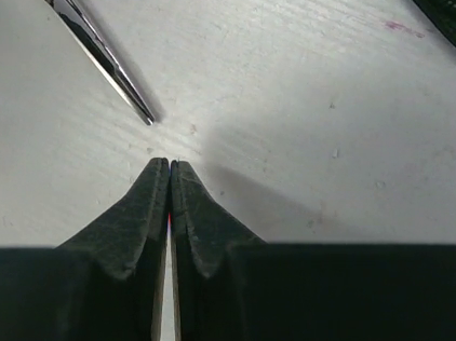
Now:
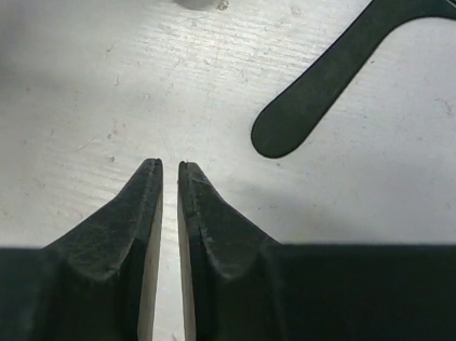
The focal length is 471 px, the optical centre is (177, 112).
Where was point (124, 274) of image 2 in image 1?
on the gripper
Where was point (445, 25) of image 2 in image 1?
out of view
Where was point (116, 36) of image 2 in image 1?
[348, 88]
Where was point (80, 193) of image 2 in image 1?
hidden
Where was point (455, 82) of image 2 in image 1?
out of view
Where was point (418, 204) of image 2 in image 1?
out of view
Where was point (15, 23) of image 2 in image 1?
[188, 31]
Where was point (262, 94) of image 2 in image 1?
out of view
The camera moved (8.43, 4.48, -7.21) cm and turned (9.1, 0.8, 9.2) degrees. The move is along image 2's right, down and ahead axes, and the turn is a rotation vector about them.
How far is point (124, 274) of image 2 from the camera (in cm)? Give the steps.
In image 1: it moves with the camera, so can't triangulate
Depth by eye ≈ 7.0 cm
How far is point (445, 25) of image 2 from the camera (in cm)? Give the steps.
In image 1: out of view, so can't triangulate
Depth by eye ≈ 18.3 cm
